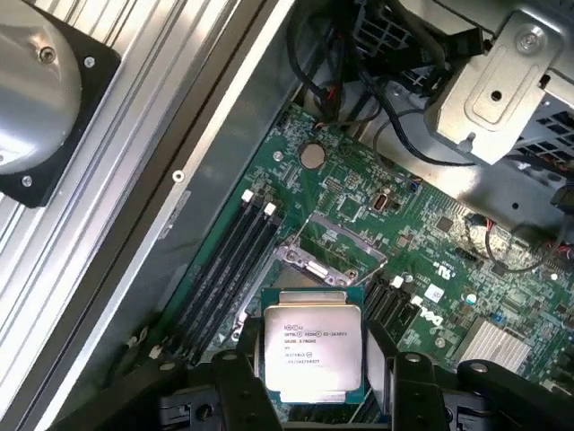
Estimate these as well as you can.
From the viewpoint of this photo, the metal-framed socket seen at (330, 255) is 12 inches away.
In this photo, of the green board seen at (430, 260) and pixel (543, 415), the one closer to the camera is pixel (543, 415).
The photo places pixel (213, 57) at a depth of 5 inches.
